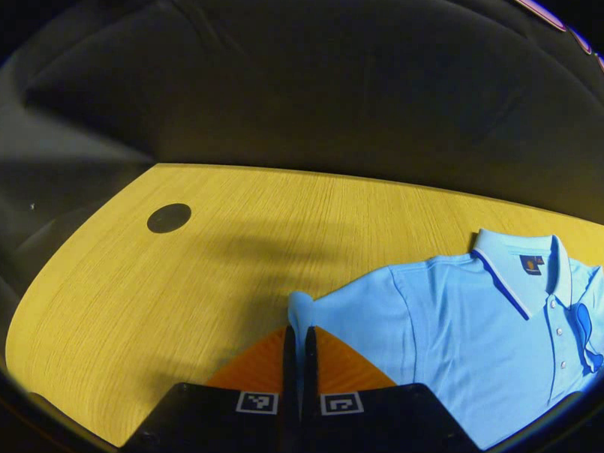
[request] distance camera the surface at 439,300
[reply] about 15.6 cm
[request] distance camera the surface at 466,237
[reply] about 20.8 cm
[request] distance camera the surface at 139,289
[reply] about 15.4 cm
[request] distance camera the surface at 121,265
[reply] about 17.1 cm
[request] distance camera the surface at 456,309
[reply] about 15.0 cm
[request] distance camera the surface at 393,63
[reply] about 15.1 cm
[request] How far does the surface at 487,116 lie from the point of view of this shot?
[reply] about 16.7 cm
